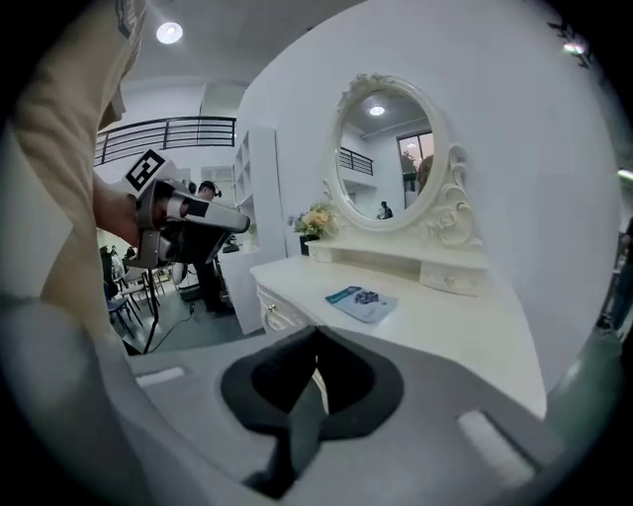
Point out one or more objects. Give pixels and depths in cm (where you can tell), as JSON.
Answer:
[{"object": "oval mirror", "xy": [387, 159]}, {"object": "small knob", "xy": [272, 308], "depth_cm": 54.7}]

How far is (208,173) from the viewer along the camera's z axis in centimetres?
279.6

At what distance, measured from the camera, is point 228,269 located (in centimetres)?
113.3

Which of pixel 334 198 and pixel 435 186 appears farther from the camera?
pixel 334 198

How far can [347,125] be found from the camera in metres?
0.610

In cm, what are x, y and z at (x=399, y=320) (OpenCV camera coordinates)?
(16.8, 14.4, 26.9)

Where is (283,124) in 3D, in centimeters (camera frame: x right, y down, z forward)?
(-29.8, -112.3, 107.1)

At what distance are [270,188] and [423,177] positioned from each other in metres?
1.211

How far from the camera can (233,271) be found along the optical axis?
1.159 metres

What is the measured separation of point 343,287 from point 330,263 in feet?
0.866

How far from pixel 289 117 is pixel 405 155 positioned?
3.509 feet

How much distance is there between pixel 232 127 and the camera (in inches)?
105.34

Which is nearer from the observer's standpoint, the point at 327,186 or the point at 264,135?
the point at 327,186

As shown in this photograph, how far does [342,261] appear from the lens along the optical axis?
28.26 inches

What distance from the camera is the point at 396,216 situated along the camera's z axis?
53.3 cm

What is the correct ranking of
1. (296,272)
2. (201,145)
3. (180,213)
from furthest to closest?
(201,145) > (296,272) > (180,213)

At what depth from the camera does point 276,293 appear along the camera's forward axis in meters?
0.483

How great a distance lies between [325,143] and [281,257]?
3.394 feet
